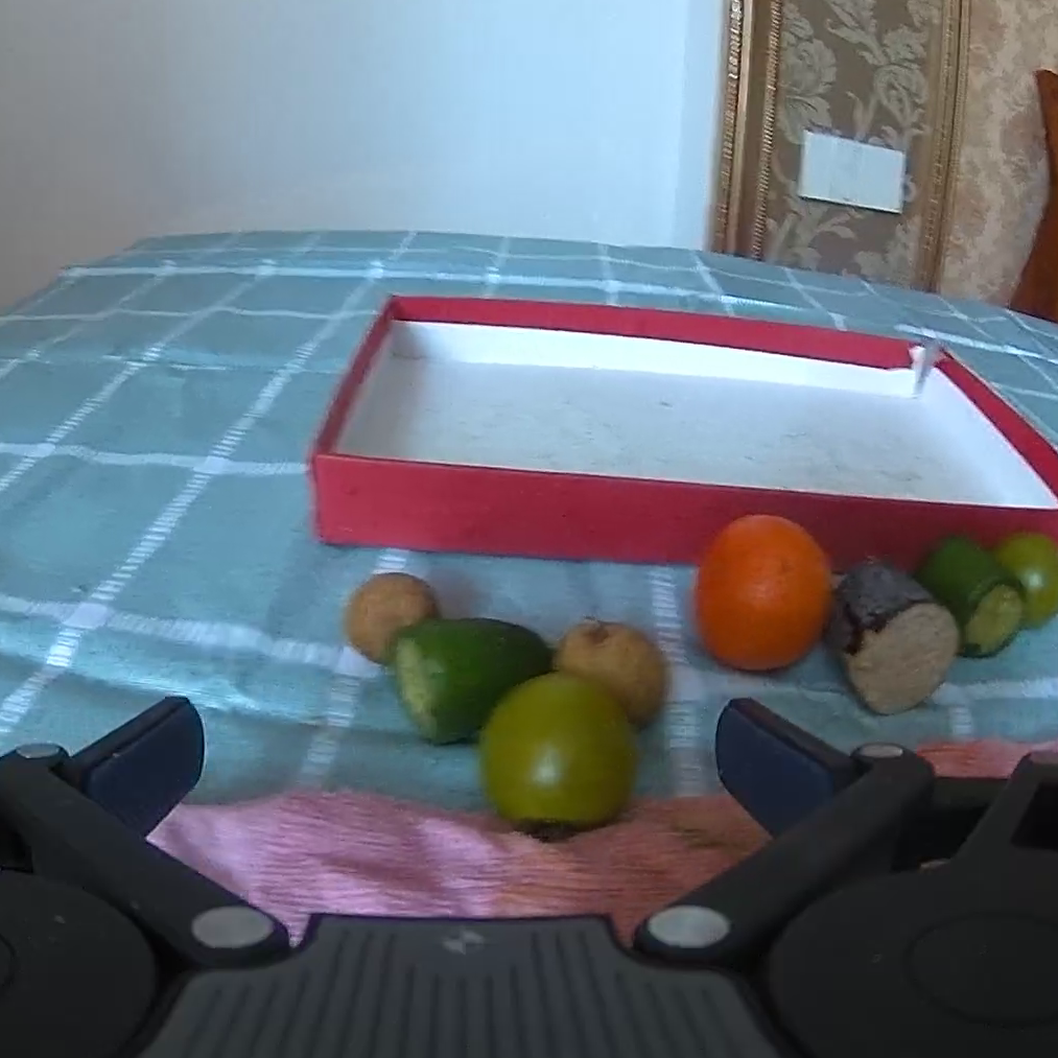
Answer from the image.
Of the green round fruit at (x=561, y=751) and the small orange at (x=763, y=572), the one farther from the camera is the small orange.
